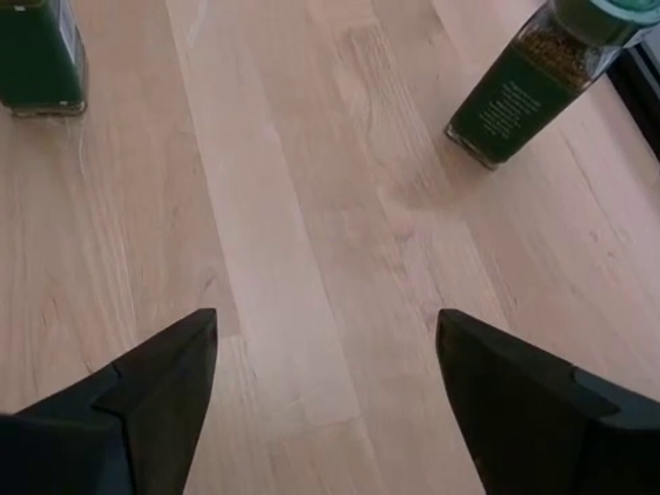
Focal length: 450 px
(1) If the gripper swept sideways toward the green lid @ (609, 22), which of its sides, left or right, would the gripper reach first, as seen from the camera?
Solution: Left.
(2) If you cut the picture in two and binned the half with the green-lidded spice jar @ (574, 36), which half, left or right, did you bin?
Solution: Right.
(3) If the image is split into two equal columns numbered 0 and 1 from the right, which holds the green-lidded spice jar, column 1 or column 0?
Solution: Column 0.
